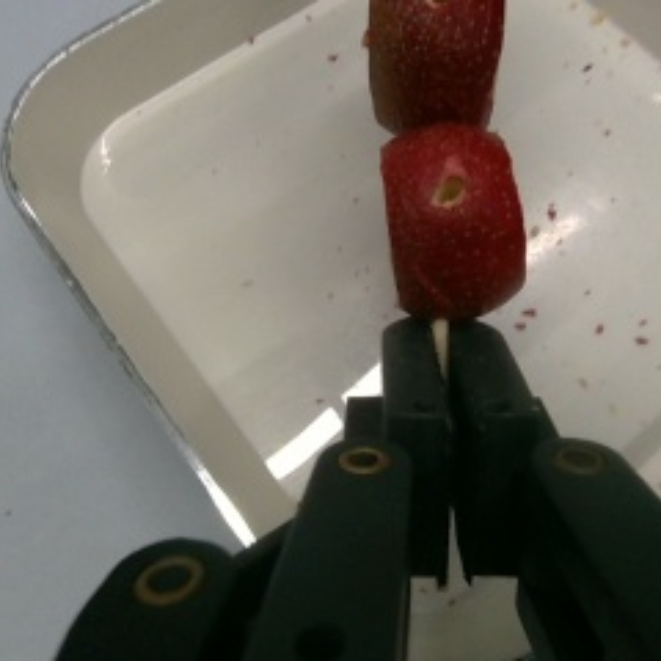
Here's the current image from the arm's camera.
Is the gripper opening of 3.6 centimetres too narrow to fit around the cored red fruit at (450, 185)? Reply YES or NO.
NO
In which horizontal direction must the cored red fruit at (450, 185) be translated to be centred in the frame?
left
